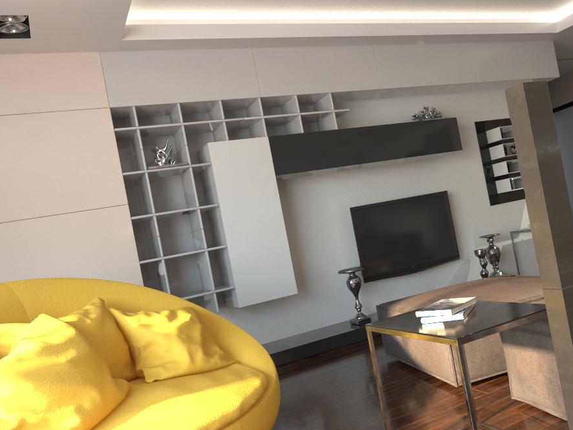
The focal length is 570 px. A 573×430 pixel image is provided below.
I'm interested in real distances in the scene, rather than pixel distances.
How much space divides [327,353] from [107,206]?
1.96m

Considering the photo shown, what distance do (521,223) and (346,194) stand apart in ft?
7.01

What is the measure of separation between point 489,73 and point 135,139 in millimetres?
3430

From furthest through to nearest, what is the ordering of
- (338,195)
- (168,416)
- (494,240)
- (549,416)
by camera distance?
1. (494,240)
2. (338,195)
3. (549,416)
4. (168,416)

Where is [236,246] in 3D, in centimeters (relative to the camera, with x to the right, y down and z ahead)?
(-38, 24, 447)

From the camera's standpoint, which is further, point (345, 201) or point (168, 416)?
point (345, 201)

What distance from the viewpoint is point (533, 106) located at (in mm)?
1526

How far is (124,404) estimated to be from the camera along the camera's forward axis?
2.27m

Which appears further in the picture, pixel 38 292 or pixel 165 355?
pixel 38 292

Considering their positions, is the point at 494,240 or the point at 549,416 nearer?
the point at 549,416

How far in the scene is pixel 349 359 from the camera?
4.12m

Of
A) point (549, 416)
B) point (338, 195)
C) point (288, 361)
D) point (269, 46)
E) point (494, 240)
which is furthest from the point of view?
point (494, 240)

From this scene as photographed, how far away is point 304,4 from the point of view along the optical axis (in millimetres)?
4443

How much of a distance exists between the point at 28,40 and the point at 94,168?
2.93ft

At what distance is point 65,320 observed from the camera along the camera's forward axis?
256 cm

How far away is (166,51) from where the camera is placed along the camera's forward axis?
4.43m

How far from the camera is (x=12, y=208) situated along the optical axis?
13.0 ft

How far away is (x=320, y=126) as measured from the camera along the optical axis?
16.9 ft

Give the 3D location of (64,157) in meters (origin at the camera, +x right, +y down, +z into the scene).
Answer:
(-1.50, -0.39, 4.11)

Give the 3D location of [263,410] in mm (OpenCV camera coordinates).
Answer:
(-95, 809, 2386)

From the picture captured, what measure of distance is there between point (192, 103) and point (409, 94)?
219 cm

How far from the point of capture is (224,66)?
15.0ft

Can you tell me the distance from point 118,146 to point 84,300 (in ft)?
6.35
